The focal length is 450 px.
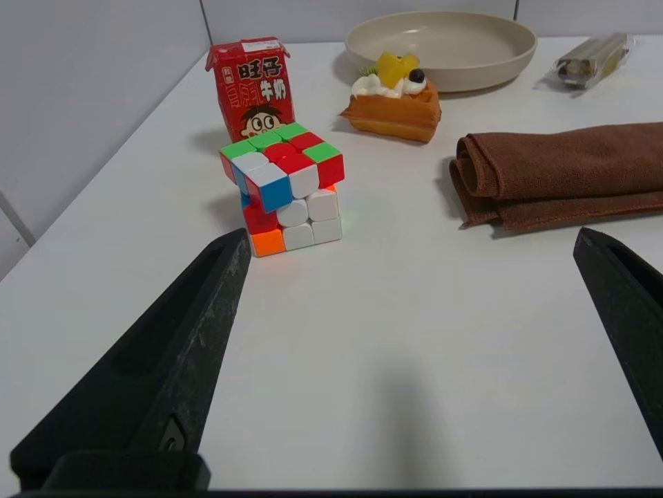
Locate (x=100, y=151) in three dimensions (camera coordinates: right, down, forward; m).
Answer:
(-0.197, -0.084, 0.399)

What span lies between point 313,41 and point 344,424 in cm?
55.5

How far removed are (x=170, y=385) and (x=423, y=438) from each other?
145mm

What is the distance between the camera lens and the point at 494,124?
0.393m

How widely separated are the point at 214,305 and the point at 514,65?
441 millimetres

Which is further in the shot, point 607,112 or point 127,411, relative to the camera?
point 607,112

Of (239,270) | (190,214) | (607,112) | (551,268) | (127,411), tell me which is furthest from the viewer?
(607,112)

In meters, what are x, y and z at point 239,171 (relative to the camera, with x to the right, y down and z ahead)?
(-0.052, -0.044, 0.260)

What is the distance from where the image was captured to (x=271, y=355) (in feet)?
0.762

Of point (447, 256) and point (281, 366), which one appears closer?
point (281, 366)

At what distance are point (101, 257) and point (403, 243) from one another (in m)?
0.198

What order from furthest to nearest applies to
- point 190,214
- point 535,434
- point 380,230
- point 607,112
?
1. point 607,112
2. point 190,214
3. point 380,230
4. point 535,434

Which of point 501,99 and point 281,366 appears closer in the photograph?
point 281,366

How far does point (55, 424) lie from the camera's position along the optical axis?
0.069 metres

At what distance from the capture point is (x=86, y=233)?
32.6 cm

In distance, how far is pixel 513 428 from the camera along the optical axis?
0.619 feet

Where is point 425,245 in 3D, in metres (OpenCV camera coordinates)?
(0.060, -0.002, 0.281)

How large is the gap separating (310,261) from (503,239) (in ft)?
0.405

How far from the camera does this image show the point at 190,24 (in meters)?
0.562

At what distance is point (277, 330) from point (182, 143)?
0.788 feet

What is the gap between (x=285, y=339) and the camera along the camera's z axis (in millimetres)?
239

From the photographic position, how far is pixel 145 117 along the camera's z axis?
0.464 meters

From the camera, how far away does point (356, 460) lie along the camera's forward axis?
0.615ft
